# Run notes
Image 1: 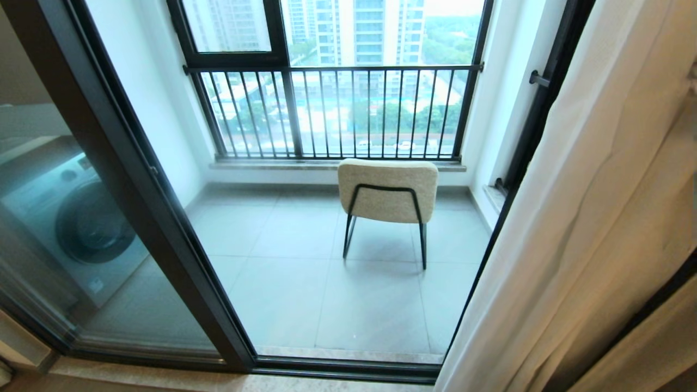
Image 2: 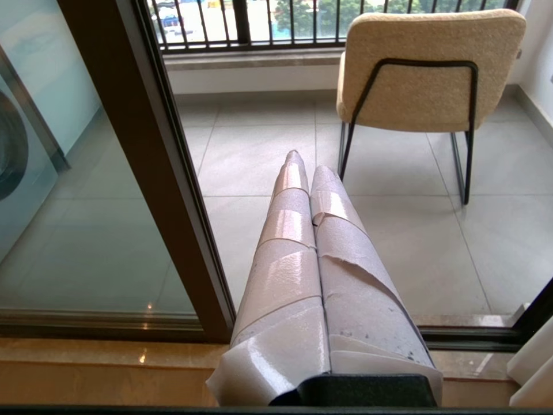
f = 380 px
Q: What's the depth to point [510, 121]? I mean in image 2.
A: 2.08 meters
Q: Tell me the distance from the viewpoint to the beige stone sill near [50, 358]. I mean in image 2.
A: 1.21 meters
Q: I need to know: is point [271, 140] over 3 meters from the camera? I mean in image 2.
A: no
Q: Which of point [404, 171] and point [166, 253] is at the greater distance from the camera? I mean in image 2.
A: point [404, 171]
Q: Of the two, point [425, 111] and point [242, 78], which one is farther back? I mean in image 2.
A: point [242, 78]
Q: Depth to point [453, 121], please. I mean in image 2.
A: 1.40 meters
